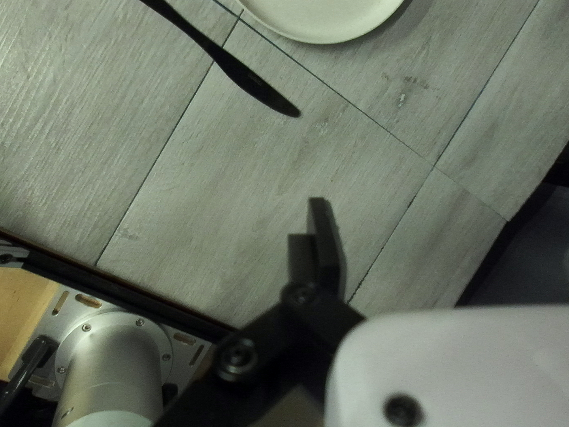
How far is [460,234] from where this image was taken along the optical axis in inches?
23.68

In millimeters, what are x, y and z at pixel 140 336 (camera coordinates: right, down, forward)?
(-149, 127, 436)

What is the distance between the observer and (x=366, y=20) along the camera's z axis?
1.547 ft

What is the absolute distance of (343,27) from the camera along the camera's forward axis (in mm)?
471

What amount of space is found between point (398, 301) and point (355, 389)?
1.825ft

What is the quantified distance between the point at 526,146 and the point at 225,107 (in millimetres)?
425

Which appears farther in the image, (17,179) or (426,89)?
(426,89)

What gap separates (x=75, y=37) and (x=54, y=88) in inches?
2.10

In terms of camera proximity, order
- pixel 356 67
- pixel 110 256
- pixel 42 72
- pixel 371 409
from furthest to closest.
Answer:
pixel 356 67 > pixel 110 256 > pixel 42 72 > pixel 371 409

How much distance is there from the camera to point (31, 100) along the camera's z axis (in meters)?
0.404

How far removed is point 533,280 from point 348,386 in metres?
0.689

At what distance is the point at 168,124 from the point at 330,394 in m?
0.415

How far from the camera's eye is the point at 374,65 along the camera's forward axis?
50.1 cm

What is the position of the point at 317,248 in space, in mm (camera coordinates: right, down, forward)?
(9, 10, 120)

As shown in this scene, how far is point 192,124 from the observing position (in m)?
0.455

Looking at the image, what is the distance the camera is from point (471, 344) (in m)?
0.077

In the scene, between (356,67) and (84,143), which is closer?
(84,143)

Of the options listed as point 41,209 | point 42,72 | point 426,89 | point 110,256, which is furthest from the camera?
point 426,89

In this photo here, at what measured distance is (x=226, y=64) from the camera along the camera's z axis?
0.449 meters

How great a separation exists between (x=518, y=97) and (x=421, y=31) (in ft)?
0.575

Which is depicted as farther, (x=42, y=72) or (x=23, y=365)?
(x=23, y=365)

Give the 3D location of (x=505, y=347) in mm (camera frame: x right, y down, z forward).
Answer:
(39, 24, 76)

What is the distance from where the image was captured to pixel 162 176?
45.9 cm
